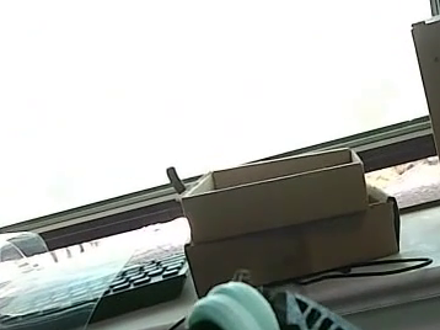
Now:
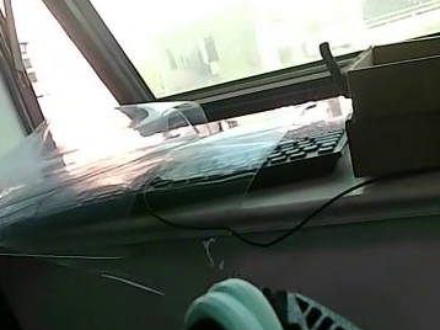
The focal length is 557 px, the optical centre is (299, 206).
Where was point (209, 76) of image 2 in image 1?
[53, 204]
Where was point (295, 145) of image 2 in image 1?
[140, 270]
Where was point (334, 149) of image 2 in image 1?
[179, 272]
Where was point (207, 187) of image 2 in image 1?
[42, 323]
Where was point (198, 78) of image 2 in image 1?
[40, 206]
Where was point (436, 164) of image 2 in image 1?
[278, 279]
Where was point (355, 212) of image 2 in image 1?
out of view
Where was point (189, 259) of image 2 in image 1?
out of view
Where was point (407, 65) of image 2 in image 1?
[240, 189]
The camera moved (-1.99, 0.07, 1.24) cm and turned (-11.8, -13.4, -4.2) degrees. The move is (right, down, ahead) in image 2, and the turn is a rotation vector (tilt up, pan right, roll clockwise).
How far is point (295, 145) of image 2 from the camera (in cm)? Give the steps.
Match in image 1: (140, 270)
Lens distortion: small
Without the rotation = (140, 270) rotated by (11.8, 13.4, 4.2) degrees = (275, 148)
Disparity in x = 275 - 295 = -20 px
Pixels from centre = 275 - 299 = -24 px
Depth = (focal length * move right - pixels from centre * move ahead) / disparity = (557 * (-1.99) - (-24) * 1.24) / (-20) = (-1108.43 - (-29.76)) / (-20) = -1078.67 / (-20) = 53.9 cm
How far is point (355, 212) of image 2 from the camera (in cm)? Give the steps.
Match in image 1: out of view, so can't triangulate
Depth by eye ~ 46.2 cm
